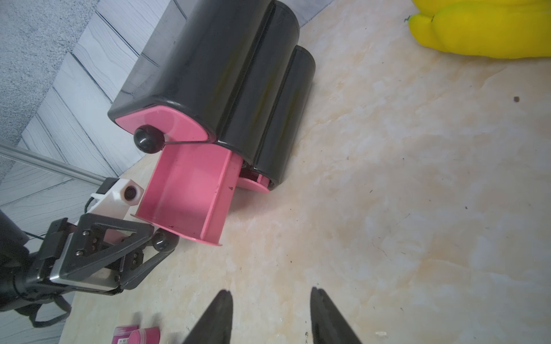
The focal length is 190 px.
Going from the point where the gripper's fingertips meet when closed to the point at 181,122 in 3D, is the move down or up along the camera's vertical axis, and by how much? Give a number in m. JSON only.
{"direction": "up", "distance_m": 0.102}

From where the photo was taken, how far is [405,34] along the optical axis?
26.0cm

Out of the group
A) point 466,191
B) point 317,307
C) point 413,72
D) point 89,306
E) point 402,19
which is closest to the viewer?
point 317,307

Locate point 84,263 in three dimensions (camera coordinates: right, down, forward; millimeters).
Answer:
(-182, 74, 188)

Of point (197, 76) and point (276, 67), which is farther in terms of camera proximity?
point (276, 67)

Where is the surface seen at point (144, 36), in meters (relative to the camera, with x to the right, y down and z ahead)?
(-0.268, -0.284, 0.406)

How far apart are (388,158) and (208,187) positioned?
22.5 centimetres

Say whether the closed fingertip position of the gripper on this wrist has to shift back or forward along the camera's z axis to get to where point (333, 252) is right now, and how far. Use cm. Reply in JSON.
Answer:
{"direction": "forward", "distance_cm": 11.6}

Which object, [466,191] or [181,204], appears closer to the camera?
[466,191]

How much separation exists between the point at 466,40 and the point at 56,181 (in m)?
1.020

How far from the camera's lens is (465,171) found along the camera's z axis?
0.572 feet

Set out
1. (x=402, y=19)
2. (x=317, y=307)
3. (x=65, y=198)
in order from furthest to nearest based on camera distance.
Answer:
(x=65, y=198) → (x=402, y=19) → (x=317, y=307)

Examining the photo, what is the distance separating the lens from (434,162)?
0.623 ft

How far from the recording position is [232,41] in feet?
0.629

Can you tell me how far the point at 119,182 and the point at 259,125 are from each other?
0.210m

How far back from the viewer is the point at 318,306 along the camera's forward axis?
3.13 inches

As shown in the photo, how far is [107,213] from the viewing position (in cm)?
22.9

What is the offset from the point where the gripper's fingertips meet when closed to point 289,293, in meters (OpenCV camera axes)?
(0.020, 0.069, 0.126)

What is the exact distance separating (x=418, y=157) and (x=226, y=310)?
22.0 centimetres

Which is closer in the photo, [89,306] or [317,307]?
[317,307]

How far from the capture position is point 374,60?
272mm

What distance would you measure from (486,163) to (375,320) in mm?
162

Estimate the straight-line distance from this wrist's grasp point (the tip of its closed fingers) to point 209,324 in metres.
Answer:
0.035

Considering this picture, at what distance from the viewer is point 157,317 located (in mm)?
326

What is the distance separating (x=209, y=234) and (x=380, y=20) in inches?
14.60

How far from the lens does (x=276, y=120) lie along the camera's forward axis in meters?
0.256

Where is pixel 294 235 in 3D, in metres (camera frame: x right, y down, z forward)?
(0.029, 0.064, 0.243)
